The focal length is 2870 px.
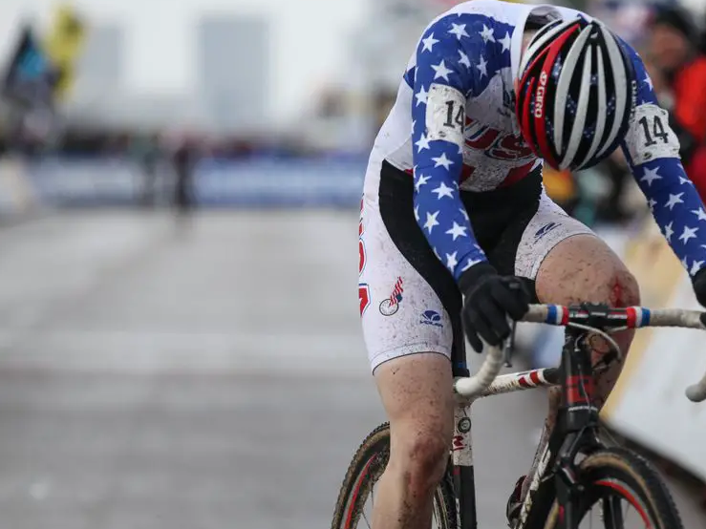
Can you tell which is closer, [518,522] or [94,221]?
[518,522]

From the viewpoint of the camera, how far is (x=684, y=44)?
65.0 ft

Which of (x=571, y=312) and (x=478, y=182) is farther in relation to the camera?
(x=478, y=182)

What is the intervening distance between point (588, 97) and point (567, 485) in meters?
0.94

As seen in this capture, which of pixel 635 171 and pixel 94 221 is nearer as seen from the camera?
pixel 635 171

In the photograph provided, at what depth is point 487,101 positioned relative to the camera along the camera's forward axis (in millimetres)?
8018

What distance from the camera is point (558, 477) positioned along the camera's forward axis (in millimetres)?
7035

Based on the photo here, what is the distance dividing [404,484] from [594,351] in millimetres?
638

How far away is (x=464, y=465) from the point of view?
8.22 meters

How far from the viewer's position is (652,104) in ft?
25.9

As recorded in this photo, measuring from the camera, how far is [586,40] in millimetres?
6925

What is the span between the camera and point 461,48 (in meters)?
7.74

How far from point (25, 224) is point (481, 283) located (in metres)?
63.3

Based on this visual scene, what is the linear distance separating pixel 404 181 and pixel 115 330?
19050mm

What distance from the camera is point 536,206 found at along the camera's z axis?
8.66 metres

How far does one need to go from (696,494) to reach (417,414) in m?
6.72

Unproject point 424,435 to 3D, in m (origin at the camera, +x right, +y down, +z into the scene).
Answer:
(0.19, 0.46, 7.71)

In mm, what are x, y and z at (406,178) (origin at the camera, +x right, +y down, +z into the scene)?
(160, -258, 8569)

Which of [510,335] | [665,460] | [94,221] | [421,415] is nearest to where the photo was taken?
[510,335]

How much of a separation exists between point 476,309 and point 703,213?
128cm

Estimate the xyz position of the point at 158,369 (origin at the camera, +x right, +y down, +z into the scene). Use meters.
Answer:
(-1.53, 0.82, 22.56)

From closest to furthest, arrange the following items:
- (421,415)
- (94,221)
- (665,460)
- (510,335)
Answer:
(510,335), (421,415), (665,460), (94,221)

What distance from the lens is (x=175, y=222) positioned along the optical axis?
74.4 meters
